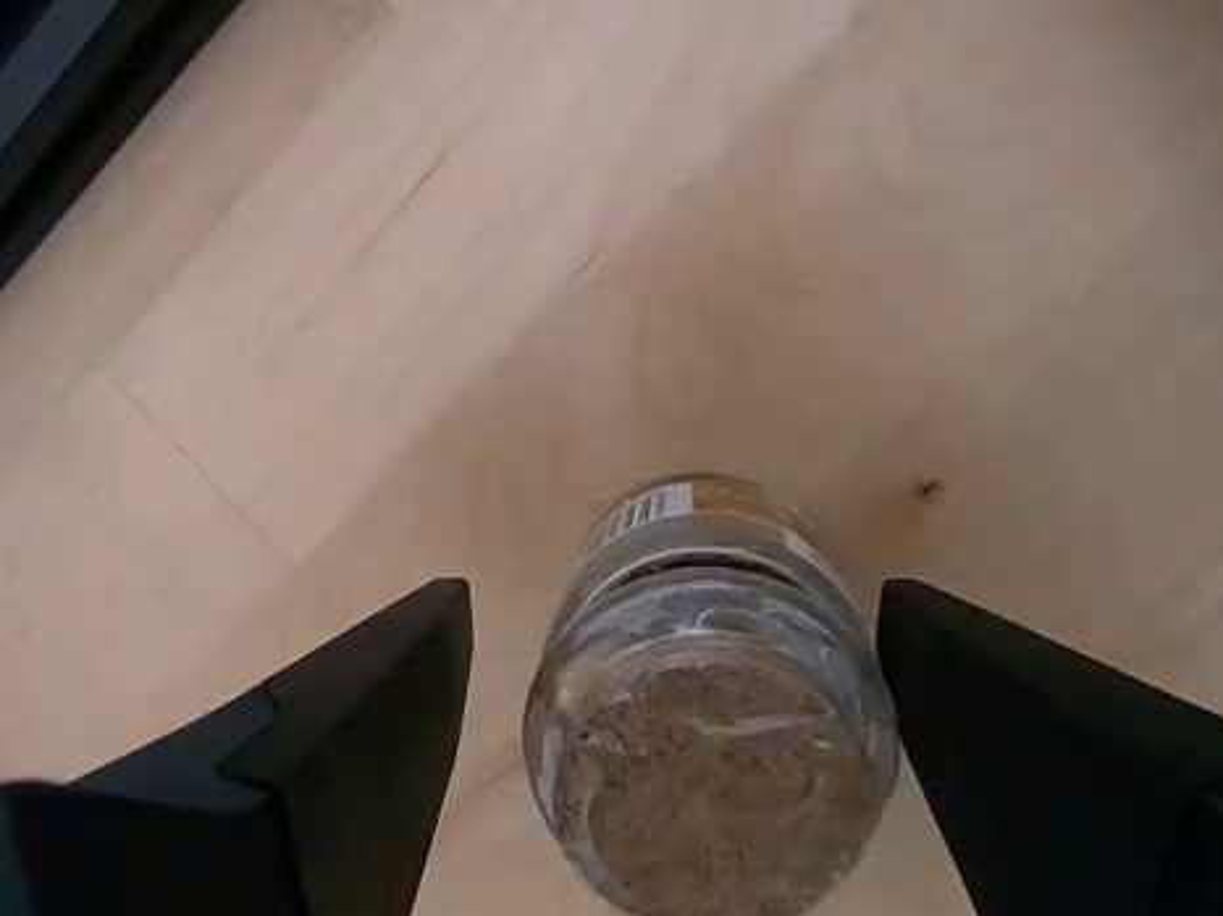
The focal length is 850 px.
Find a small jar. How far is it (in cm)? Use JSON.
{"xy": [712, 707], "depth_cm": 8.0}
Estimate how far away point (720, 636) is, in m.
0.082
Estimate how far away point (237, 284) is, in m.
0.127
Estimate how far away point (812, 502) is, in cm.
12.6
